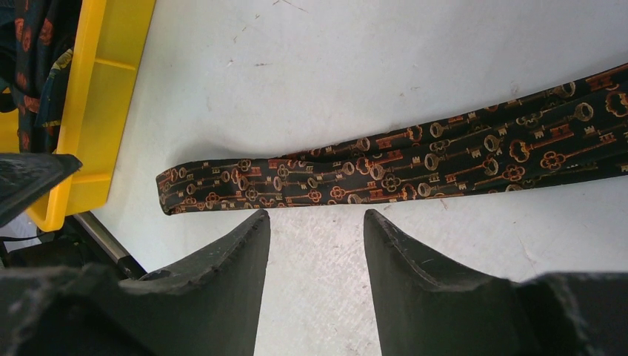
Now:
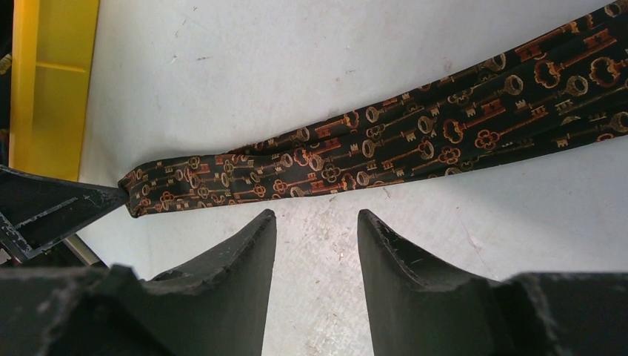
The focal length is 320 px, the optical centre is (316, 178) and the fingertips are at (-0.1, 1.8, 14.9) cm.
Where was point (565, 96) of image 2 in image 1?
out of view
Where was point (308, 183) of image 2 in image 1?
[367, 191]
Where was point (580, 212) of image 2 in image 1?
out of view
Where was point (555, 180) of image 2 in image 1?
[615, 202]
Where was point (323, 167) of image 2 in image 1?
[384, 177]
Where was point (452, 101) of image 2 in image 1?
[521, 123]
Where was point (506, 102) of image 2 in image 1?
[575, 127]
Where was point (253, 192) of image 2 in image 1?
[308, 197]
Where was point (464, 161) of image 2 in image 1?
[526, 179]
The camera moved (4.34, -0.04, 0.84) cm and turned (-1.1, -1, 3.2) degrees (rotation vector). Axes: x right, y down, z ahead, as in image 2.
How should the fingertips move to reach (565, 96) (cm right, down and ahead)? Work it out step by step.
In image 1: out of view, so can't triangulate
Depth ≈ 13.9 cm
Right of the camera ≈ 11.0 cm
Down from the camera ≈ -3.6 cm
Offset = (right, down, depth) - fingertips = (11.0, -3.6, 13.9) - (-0.1, 1.8, 14.9) = (11.1, -5.4, -1.0) cm
If I closed now, would that point be between the fingertips? no
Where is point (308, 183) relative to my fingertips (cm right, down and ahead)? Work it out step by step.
In image 1: (367, 191)
Lens distortion: small
Without the rotation = (367, 191) rotated by (1.1, 1, -3.2) degrees = (373, 182)
Shift in x = 373 - 308 = 65 px
Pixels from centre = 373 - 316 = 57 px
Depth = (focal length × move right - pixels from centre × move ahead) / shift = (320 × 4.34 - 57 × 0.84) / 65 = (1388.8 - 47.88) / 65 = 1340.92 / 65 = 20.6 cm
Right of the camera = (x - centre x) × depth / focal length = (308 - 316) × 20.6 / 320 = -0.5 cm
Down from the camera = (y - centre y) × depth / focal length = (183 - 178) × 20.6 / 320 = 0.3 cm
Offset = (right, down, depth) - fingertips = (-0.5, 0.3, 20.6) - (-0.1, 1.8, 14.9) = (-0.4, -1.5, 5.7) cm
If I closed now, would that point be between the fingertips? no
